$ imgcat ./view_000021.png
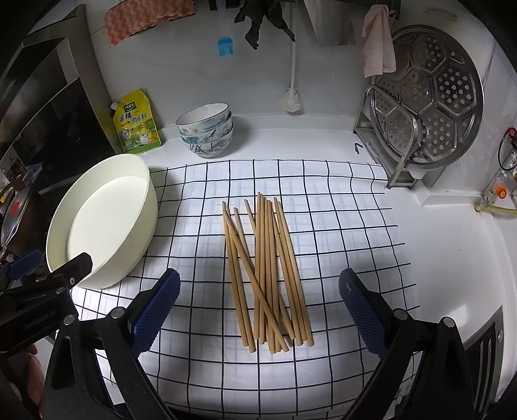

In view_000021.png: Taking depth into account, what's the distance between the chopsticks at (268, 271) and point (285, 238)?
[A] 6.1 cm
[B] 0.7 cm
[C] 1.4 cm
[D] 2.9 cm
[A] 6.1 cm
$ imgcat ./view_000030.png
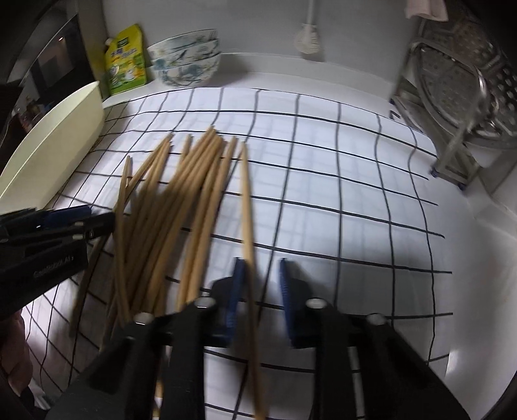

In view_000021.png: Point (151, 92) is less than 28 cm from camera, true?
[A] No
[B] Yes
[A] No
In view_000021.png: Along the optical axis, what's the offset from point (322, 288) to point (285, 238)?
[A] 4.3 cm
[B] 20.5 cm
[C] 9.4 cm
[A] 4.3 cm
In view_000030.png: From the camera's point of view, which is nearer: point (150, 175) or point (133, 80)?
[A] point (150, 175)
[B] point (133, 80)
[A] point (150, 175)
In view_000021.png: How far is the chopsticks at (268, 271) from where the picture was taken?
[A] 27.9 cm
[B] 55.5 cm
[A] 27.9 cm
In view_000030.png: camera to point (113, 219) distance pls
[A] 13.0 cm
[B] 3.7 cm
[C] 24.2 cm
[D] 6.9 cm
[A] 13.0 cm
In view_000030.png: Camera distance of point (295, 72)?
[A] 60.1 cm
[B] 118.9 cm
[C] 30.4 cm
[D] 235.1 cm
[C] 30.4 cm
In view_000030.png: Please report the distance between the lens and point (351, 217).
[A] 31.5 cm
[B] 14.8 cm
[B] 14.8 cm
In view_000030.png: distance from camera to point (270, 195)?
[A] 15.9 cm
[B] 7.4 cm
[A] 15.9 cm
